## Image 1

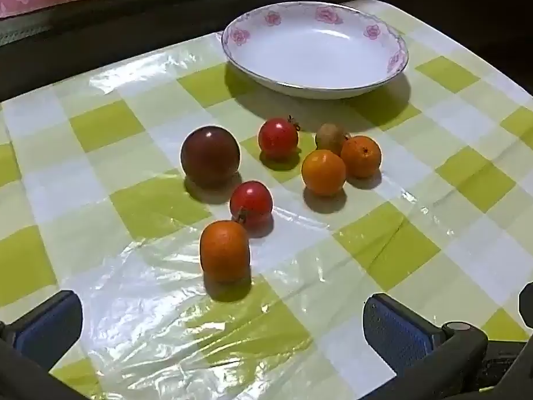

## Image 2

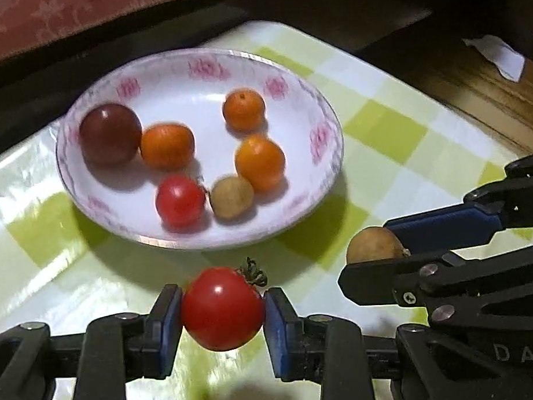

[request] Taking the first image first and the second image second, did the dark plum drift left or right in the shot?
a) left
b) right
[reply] a)
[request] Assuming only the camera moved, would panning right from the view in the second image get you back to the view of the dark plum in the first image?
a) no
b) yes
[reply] a)
